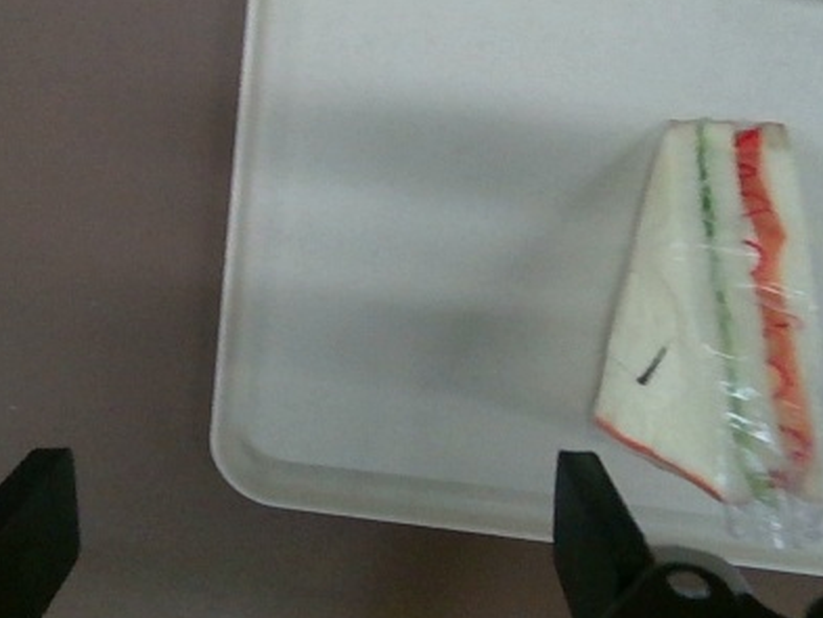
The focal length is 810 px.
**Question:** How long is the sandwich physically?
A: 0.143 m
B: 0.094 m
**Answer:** A: 0.143 m

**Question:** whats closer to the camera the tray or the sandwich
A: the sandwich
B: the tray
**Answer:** A: the sandwich

